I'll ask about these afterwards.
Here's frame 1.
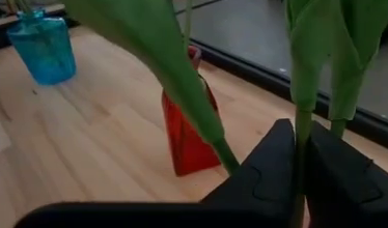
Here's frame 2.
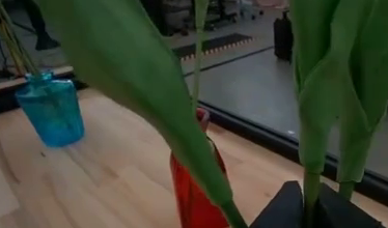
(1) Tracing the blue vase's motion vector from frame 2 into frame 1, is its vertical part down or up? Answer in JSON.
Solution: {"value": "up"}
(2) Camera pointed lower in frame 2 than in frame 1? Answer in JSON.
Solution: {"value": "no"}
